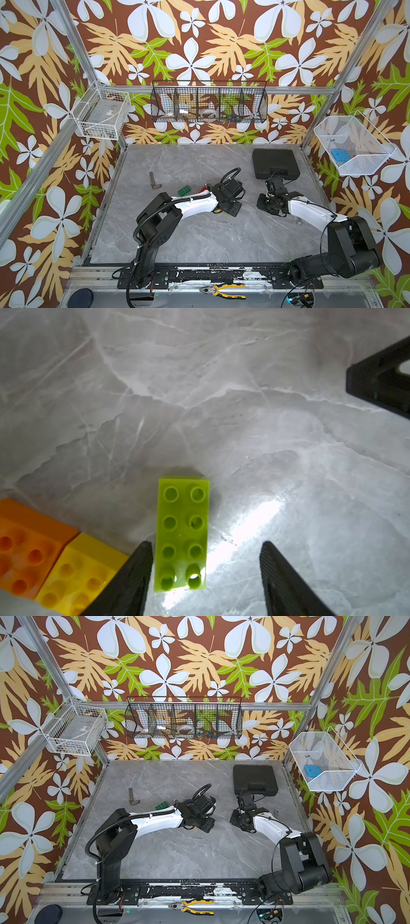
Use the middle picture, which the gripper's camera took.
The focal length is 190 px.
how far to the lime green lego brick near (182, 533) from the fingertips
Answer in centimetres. 2.2
